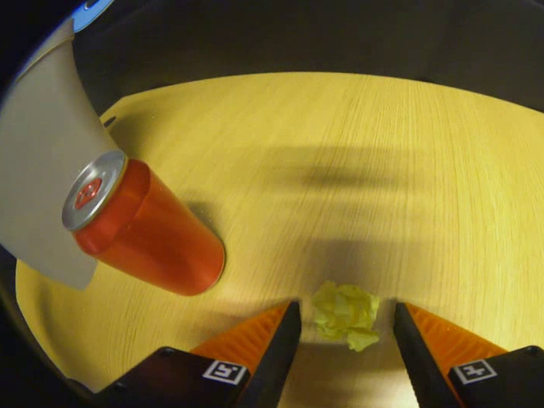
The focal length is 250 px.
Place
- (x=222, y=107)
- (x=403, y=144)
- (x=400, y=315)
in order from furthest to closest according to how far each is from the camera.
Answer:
(x=222, y=107) → (x=403, y=144) → (x=400, y=315)

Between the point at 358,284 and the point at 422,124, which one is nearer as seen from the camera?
the point at 358,284

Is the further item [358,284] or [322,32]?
[322,32]

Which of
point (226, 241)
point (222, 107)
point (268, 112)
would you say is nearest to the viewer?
point (226, 241)

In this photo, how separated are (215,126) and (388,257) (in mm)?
272

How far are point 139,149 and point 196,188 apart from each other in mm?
172

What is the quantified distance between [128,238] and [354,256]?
0.146 m

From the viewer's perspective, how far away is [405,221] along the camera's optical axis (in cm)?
17.2

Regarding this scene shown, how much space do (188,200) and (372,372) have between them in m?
0.227

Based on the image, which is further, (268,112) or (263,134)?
(268,112)

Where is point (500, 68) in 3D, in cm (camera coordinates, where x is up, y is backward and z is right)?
(24.2, -18.6, 31.3)

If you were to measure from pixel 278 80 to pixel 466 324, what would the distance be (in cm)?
42.9

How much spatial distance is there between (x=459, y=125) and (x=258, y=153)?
0.802 ft

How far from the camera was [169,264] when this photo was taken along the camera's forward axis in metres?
0.134

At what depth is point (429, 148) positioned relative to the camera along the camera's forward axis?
21.0 cm

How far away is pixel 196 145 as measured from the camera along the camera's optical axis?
292 mm

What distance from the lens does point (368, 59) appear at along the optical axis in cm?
29.6

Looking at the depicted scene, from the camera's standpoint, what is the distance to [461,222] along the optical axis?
15.7cm

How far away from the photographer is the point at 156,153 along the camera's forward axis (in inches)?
12.10

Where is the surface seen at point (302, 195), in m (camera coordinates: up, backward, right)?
(0.009, -0.209, 0.026)

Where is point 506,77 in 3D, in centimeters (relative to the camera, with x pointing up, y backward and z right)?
(23.4, -19.2, 33.1)

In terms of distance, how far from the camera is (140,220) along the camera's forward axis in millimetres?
106

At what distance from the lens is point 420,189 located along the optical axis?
185mm
